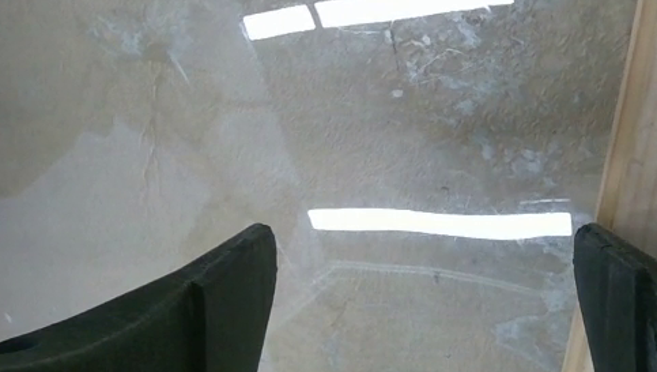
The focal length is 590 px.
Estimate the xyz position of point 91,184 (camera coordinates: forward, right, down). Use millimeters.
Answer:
(251, -91, -1)

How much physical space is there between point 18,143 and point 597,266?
233 millimetres

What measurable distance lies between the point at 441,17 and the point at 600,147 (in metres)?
0.054

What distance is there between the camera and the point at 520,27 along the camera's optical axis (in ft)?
0.473

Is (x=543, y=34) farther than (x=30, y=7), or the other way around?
(x=30, y=7)

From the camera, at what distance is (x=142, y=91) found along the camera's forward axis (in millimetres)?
218

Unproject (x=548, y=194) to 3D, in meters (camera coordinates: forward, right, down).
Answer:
(0.157, 0.061, 0.002)

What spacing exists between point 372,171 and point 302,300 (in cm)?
6.3

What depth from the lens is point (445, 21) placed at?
15.3cm

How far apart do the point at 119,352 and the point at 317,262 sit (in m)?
0.131

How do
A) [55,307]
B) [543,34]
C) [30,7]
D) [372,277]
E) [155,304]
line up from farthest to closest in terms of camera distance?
[55,307], [30,7], [372,277], [543,34], [155,304]

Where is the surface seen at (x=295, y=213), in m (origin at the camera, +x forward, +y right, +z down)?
(0.205, -0.010, 0.009)

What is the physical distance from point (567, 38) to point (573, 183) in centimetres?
3.9

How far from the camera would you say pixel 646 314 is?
9.4 cm

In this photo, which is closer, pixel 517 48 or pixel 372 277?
pixel 517 48

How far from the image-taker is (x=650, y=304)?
3.63 inches

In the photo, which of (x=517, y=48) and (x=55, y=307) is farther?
(x=55, y=307)

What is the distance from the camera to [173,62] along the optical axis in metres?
0.206

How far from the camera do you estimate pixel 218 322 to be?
113mm

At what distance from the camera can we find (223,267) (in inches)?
4.58

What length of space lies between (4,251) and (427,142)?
0.732 ft

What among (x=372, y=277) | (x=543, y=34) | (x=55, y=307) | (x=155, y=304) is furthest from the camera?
(x=55, y=307)

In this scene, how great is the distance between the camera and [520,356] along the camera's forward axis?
7.20 inches
